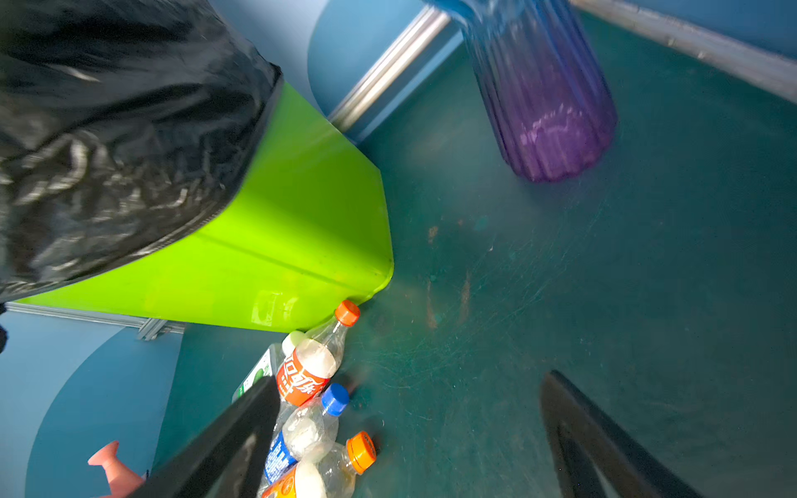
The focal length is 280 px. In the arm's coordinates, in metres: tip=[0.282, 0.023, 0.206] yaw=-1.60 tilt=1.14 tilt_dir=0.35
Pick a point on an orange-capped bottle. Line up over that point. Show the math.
Orange-capped bottle: pixel (345, 466)
Where the gripper would land: (548, 397)
Error right in the picture ≈ -0.205 m
Error up in the picture ≈ -0.055 m
Picture right, in the arm's axes = (cos(yaw), sin(yaw)) = (cos(-1.60), sin(-1.60)) = (-0.029, -1.000)
Picture up, in the arm's axes = (-sin(yaw), cos(yaw)) = (1.000, -0.029)
Move = error right × picture right + error up × picture up = -0.205 × (-0.029, -1.000) + (-0.055) × (1.000, -0.029) = (-0.049, 0.207) m
Target = tip + move = (0.282, 0.023) + (-0.049, 0.207) = (0.233, 0.230) m
Length of the move = √((-0.049)² + 0.207²) = 0.213 m
Lined up before the move (within 0.02 m)? 0.213 ≥ 0.02, so no
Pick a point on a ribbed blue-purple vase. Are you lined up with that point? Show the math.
Ribbed blue-purple vase: pixel (543, 108)
Where the gripper would land: (548, 397)
Error right in the picture ≈ 0.067 m
Error up in the picture ≈ 0.184 m
Picture right, in the arm's axes = (cos(yaw), sin(yaw)) = (cos(-1.60), sin(-1.60)) = (-0.029, -1.000)
Picture up, in the arm's axes = (-sin(yaw), cos(yaw)) = (1.000, -0.029)
Move = error right × picture right + error up × picture up = 0.067 × (-0.029, -1.000) + 0.184 × (1.000, -0.029) = (0.182, -0.072) m
Target = tip + move = (0.282, 0.023) + (0.182, -0.072) = (0.464, -0.049) m
Length of the move = √(0.182² + (-0.072)²) = 0.196 m
Lined up (within 0.02 m)? 0.196 ≥ 0.02, so no
